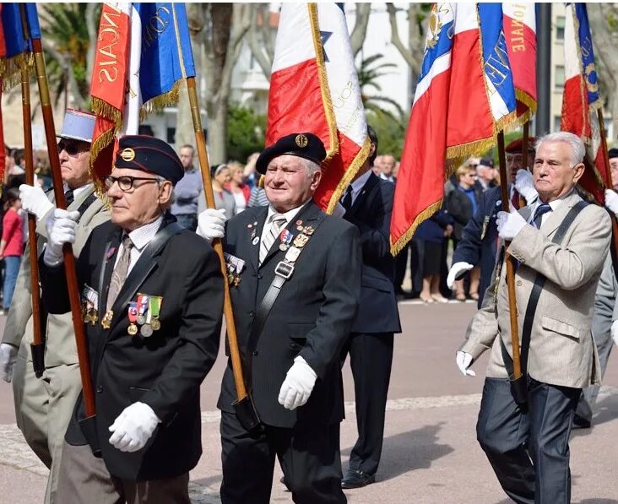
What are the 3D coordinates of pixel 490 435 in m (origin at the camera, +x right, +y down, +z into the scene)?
(0.82, 0.83, 5.69)

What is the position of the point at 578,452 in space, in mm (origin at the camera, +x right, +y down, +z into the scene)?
(1707, 1272, 7953)

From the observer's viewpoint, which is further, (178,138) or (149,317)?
(178,138)

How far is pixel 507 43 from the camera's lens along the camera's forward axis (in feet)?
22.7

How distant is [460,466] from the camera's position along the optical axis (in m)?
7.55

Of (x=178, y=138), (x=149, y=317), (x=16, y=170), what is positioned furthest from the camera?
(x=178, y=138)

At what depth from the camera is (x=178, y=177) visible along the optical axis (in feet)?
15.4

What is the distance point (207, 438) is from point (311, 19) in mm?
2938

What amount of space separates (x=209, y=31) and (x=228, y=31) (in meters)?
3.14

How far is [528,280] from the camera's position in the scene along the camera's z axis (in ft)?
18.7

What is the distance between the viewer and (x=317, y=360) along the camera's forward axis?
4898 millimetres

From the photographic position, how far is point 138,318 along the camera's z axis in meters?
4.45

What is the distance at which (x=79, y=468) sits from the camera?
463 centimetres

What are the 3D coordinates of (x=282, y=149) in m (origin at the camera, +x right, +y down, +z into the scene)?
(-0.11, -0.43, 5.34)

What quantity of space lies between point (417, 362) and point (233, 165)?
6021 millimetres

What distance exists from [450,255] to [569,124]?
19108 millimetres

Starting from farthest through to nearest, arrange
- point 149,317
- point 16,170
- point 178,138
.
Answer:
1. point 178,138
2. point 16,170
3. point 149,317

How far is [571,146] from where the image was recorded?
5.77 meters

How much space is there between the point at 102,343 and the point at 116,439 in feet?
1.56

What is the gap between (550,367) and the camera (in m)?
5.56

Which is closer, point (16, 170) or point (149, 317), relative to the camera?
point (149, 317)

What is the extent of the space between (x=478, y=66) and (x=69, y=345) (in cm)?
250

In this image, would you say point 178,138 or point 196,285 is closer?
point 196,285
